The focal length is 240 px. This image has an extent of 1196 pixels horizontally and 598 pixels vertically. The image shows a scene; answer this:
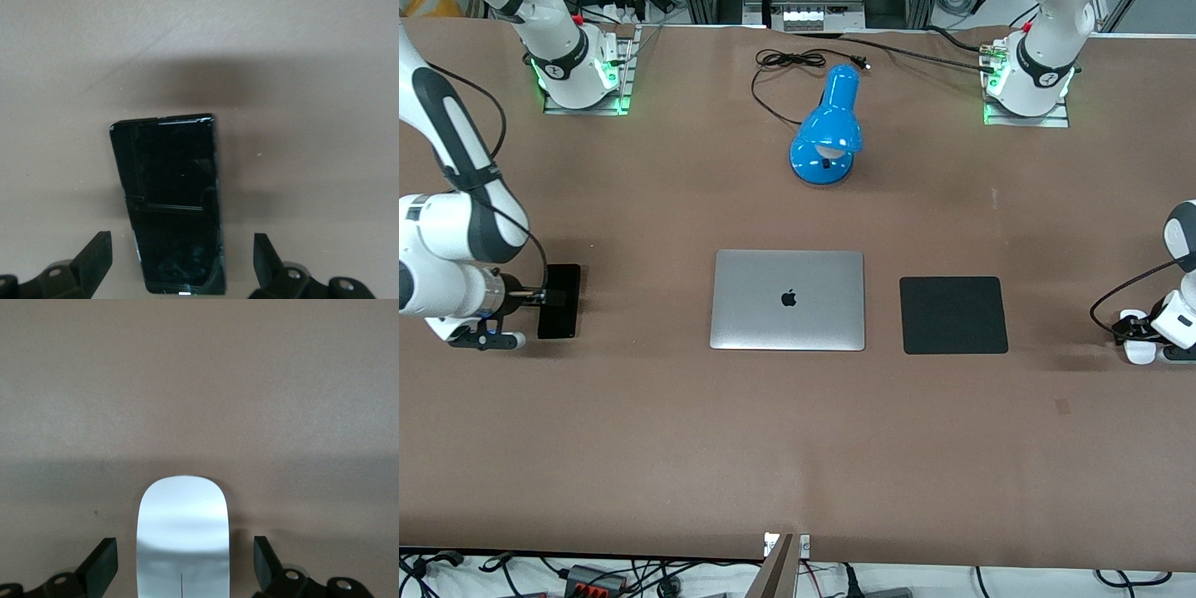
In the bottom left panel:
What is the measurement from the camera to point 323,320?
15.4 centimetres

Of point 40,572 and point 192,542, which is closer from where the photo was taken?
point 192,542

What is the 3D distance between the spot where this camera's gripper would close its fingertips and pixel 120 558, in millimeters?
47

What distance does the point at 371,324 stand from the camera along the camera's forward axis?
0.152 m

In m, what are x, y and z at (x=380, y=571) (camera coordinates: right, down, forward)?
(0.117, 0.078, 0.156)

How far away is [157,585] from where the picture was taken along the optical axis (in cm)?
15.0

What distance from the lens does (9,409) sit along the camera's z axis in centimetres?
16.9

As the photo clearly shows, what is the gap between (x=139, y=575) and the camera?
152 millimetres

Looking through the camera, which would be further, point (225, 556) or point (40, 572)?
point (40, 572)

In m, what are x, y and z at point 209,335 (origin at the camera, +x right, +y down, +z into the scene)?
(0.005, -0.076, 0.159)

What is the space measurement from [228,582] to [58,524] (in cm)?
12.3

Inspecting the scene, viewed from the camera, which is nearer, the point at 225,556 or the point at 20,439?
the point at 225,556

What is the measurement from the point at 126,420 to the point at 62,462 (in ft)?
0.178

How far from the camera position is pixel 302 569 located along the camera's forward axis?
0.155 m

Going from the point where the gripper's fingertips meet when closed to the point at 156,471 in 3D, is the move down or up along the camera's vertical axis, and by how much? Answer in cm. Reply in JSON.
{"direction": "up", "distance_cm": 4.9}

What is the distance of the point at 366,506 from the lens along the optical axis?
0.510 feet

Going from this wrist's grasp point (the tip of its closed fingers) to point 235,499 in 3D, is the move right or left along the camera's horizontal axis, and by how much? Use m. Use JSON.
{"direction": "right", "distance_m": 0.033}

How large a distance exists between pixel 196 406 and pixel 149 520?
0.080 metres

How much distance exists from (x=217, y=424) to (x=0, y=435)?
154mm

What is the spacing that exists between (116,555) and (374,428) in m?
0.183

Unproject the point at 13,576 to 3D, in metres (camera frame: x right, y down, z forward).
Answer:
(-0.135, 0.090, 0.172)

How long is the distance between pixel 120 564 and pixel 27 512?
0.251 feet

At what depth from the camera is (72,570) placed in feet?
0.533

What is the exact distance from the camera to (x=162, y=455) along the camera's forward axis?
16.3 centimetres

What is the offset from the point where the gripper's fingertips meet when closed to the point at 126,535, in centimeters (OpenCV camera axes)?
(-4.1, -0.4, 0.2)
